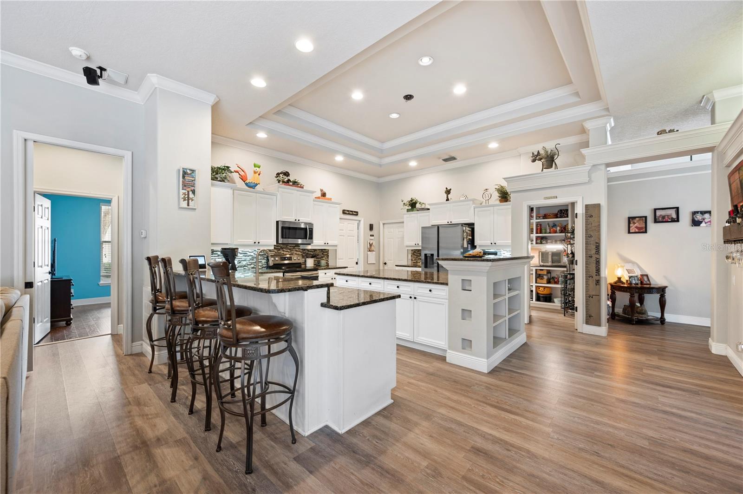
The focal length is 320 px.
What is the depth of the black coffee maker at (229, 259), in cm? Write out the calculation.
Edges: (232, 247), (232, 271)
Real span ≈ 26.4 cm
Span in the image = 271 - 247 = 24 px
Depth = focal length * real span / span in the image = 320 * 26.4 / 24 = 352.0 cm
